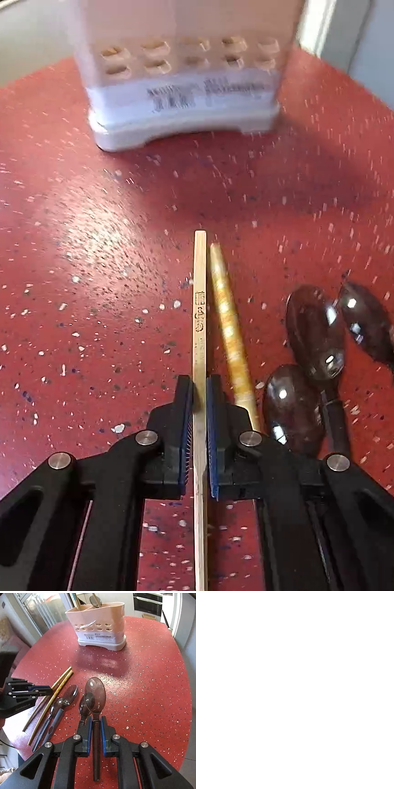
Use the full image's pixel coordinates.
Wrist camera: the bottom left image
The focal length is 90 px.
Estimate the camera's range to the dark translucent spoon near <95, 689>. ~12.9 cm.
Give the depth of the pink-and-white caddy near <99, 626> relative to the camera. ~18.7 cm.
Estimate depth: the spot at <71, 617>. ~18.5 cm.
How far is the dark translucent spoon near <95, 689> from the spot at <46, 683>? ~18.3 cm.
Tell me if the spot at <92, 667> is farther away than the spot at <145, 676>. Yep.
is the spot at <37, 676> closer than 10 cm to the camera Nope.
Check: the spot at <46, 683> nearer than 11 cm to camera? Nope.
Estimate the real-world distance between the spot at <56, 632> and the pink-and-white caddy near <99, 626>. ~37.1 cm.
